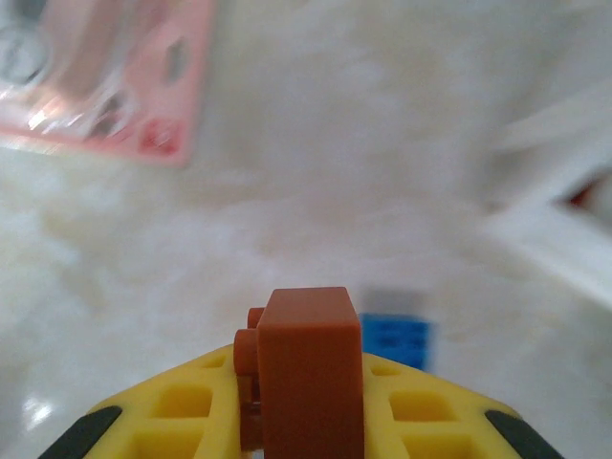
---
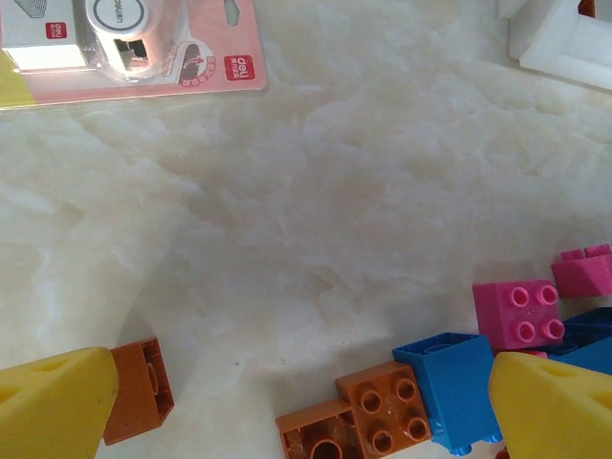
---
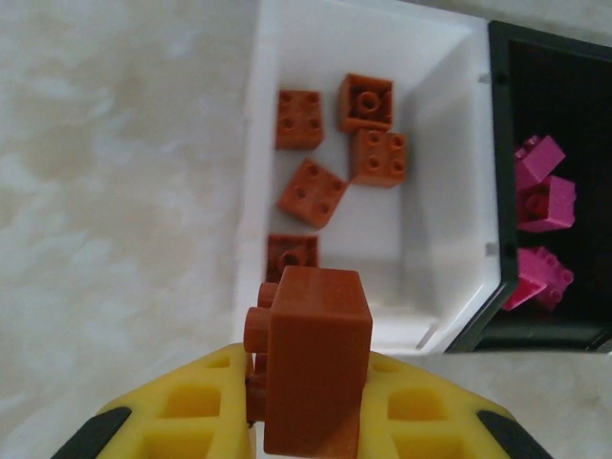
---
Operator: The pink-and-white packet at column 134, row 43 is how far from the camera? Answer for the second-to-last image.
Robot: ~17.1cm.
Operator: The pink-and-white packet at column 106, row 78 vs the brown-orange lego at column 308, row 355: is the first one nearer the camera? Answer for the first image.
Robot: No.
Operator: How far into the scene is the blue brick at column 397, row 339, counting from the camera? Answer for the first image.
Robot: ~17.2cm.
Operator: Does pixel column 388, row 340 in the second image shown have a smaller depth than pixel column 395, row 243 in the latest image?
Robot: Yes.
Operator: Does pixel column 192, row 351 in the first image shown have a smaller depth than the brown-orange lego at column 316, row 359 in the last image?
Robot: No.
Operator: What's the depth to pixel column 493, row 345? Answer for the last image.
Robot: ~22.1cm.
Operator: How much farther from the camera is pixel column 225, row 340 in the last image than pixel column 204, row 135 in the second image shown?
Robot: 2.9cm.
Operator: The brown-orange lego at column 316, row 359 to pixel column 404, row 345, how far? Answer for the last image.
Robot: ~15.2cm.
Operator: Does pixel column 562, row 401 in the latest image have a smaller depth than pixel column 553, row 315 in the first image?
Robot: No.
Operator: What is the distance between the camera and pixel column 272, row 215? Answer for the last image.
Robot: ~23.5cm.
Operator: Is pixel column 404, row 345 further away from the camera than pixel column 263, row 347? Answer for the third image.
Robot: Yes.
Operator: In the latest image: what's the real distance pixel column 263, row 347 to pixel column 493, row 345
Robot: ~19.3cm.
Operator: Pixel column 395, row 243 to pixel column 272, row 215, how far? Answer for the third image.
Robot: ~8.4cm.
